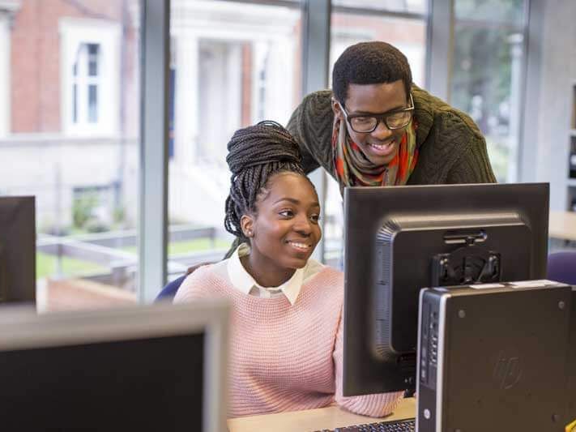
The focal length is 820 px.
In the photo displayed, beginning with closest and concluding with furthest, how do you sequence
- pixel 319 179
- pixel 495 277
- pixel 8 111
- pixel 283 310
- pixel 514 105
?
pixel 495 277
pixel 283 310
pixel 8 111
pixel 319 179
pixel 514 105

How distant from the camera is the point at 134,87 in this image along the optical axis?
438cm

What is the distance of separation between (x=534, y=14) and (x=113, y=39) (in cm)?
363

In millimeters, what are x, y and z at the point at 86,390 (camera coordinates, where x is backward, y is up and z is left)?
(-712, -152, 176)

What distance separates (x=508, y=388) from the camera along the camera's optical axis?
129 centimetres

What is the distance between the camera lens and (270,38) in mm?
4929

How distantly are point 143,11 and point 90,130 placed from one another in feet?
2.28

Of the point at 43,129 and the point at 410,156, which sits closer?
the point at 410,156

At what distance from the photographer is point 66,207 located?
14.0 ft

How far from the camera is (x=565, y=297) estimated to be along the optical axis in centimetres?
132

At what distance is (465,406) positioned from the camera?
1257 mm

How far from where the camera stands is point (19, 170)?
13.5 ft

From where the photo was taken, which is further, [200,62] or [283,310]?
[200,62]

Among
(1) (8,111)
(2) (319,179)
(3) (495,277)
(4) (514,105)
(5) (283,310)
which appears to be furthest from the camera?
(4) (514,105)

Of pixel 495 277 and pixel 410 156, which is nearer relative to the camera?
pixel 495 277

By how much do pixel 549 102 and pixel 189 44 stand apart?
126 inches

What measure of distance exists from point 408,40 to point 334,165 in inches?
149

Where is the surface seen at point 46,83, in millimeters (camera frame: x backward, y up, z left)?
(-4115, 671, 1218)

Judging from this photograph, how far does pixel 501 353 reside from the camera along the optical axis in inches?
50.1

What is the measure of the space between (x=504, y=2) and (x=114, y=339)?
6.07 meters

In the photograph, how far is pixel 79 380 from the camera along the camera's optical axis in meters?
0.71

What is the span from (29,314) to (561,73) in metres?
6.28

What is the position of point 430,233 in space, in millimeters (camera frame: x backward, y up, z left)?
(-1330, -29, -231)
